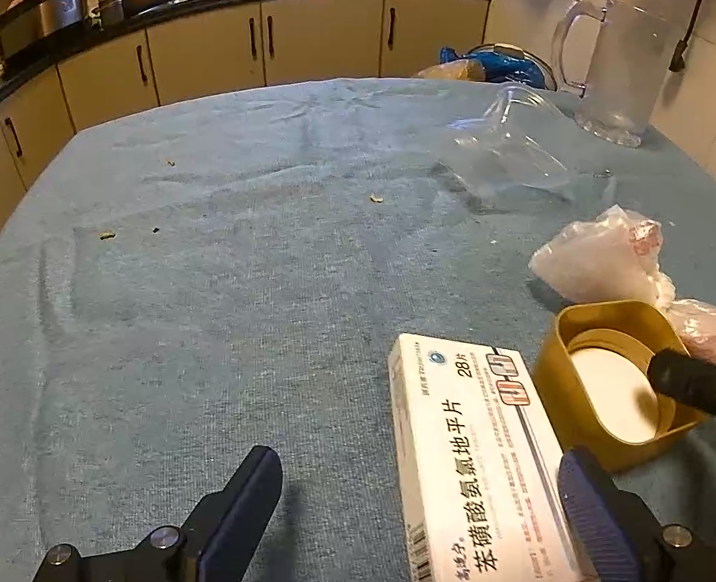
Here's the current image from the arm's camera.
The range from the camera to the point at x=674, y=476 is 118 millimetres.
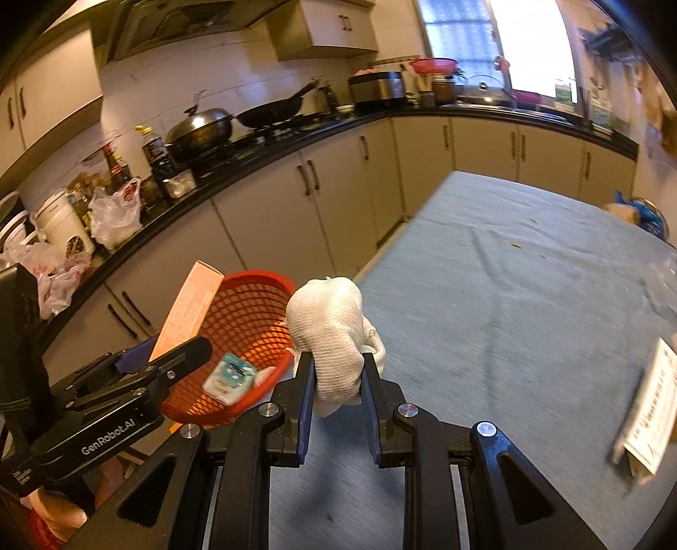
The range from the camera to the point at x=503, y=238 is 268 millimetres.
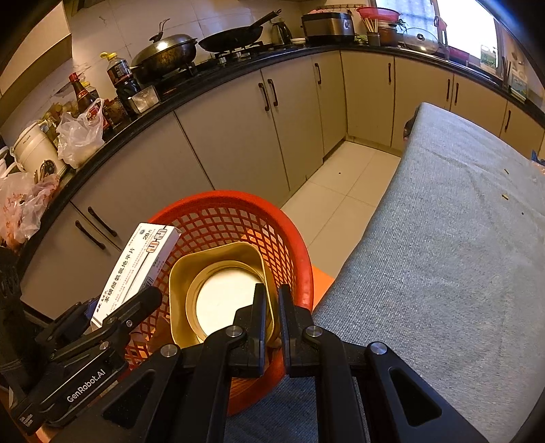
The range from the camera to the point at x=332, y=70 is 909 millimetres.
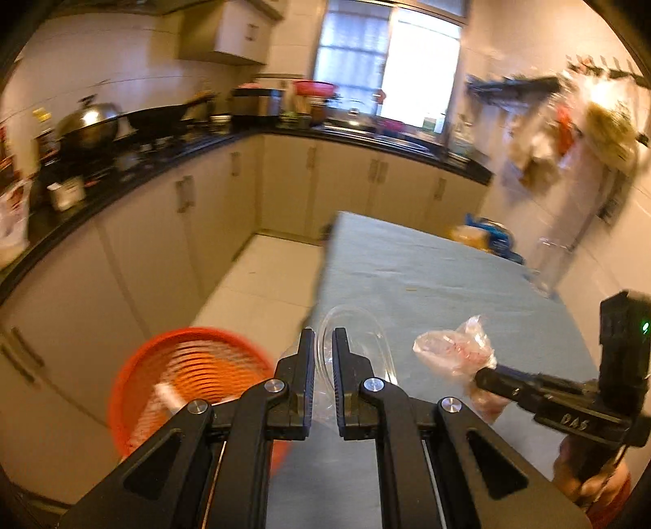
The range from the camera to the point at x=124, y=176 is 499 millimetres.
